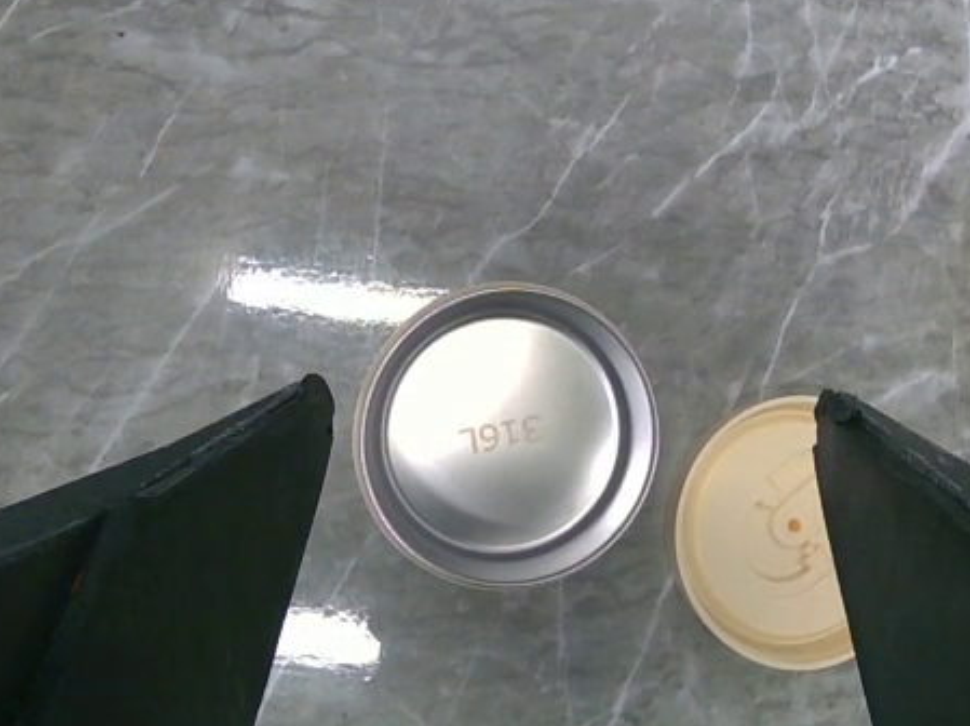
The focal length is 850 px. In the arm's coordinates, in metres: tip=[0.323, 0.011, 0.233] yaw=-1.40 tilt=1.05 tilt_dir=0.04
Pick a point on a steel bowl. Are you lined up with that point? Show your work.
Steel bowl: at (508, 426)
Going straight down, the gripper lands at: (481, 422)
Gap right in the image ≈ 0.012 m
Gap up in the image ≈ -0.001 m
Image right, in the arm's axes = (cos(yaw), sin(yaw)) = (cos(-1.40), sin(-1.40)) = (0.170, -0.985)
Image up, in the arm's axes = (-sin(yaw), cos(yaw)) = (0.985, 0.170)
Move = gap right × image right + gap up × image up = 0.012 × (0.170, -0.985) + (-0.001) × (0.985, 0.170) = (0.001, -0.012) m
New position = tip + move = (0.323, 0.011) + (0.001, -0.012) = (0.324, -0.001) m
Length of the move = √(0.001² + (-0.012)²) = 0.012 m
Lined up (within 0.02 m)? 0.012 < 0.02, so yes
